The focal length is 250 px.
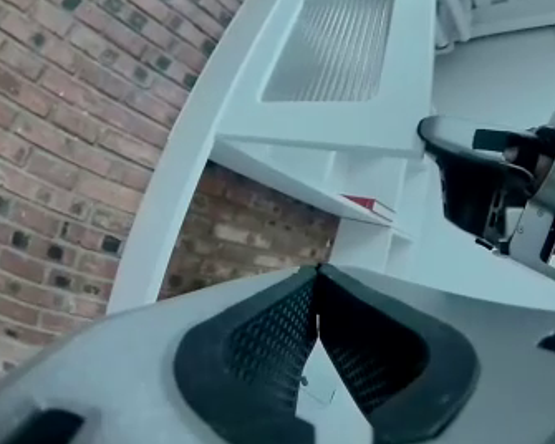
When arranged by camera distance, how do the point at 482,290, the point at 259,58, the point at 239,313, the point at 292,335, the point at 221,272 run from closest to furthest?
the point at 239,313
the point at 292,335
the point at 259,58
the point at 221,272
the point at 482,290

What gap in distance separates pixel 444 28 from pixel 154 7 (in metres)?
1.59

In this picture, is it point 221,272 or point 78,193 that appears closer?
point 78,193

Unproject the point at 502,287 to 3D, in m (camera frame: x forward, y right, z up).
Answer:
(0.957, 1.026, -0.387)

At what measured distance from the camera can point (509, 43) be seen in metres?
0.92

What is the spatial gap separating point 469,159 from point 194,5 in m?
0.76

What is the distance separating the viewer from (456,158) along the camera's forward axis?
182 millimetres

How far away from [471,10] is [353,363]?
209.7cm

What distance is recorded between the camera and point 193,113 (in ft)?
1.49

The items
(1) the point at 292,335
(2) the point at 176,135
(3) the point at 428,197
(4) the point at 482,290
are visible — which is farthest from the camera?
(3) the point at 428,197

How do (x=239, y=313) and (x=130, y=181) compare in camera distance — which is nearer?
(x=239, y=313)

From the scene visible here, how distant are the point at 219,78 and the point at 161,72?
248 millimetres

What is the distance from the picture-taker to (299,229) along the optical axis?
0.96 meters

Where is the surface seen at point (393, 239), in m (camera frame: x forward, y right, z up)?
(1.065, 0.504, -0.096)

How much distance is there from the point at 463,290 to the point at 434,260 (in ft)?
0.69

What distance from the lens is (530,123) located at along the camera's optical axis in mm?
877

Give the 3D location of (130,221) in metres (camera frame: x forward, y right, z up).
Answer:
(0.596, -0.362, -0.014)

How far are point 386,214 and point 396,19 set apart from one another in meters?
0.61

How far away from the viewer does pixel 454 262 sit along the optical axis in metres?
1.14

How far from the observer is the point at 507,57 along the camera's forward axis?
93.7cm

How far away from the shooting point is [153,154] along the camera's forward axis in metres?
0.59

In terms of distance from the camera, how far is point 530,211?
148 mm

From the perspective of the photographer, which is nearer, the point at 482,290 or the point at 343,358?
the point at 343,358
